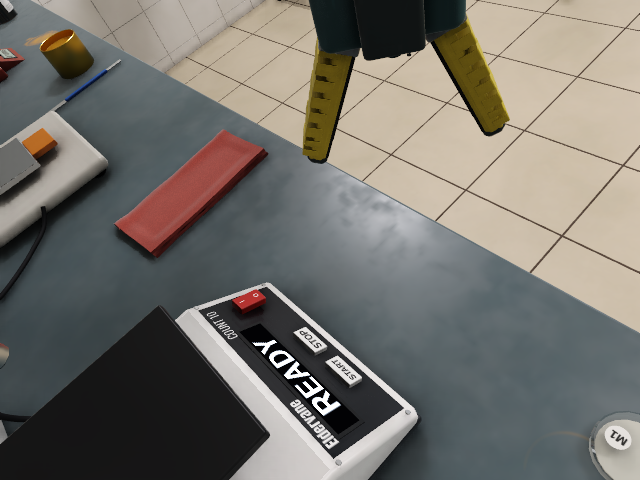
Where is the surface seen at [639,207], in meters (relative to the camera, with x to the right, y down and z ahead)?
(0.917, -0.093, 1.368)

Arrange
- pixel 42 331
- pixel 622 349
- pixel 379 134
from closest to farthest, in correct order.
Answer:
pixel 622 349, pixel 42 331, pixel 379 134

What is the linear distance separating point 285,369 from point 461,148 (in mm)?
1487

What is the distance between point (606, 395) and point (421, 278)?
0.579 ft

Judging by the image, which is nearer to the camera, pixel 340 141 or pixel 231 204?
pixel 231 204

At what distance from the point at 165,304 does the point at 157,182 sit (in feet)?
0.712

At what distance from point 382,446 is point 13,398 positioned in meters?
0.415

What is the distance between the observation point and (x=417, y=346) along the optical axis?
1.393 feet

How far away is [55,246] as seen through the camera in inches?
25.75

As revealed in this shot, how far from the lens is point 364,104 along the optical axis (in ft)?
6.577

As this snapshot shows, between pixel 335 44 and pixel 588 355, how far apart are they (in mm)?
311

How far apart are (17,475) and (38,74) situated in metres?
0.974

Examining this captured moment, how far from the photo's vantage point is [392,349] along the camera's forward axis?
0.429 metres

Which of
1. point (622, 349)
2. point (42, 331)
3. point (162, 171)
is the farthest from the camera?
point (162, 171)

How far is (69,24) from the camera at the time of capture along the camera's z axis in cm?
116.2

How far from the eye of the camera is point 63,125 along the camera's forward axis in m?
0.794

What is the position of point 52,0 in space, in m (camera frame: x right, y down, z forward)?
(-1.220, -1.092, 2.173)

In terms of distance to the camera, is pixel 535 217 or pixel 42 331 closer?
pixel 42 331

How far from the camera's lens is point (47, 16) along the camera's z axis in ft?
4.078

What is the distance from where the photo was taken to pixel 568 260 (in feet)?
4.366

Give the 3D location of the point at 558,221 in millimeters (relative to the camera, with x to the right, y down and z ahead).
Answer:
(708, -55, 1414)

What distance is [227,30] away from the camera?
2.776 metres
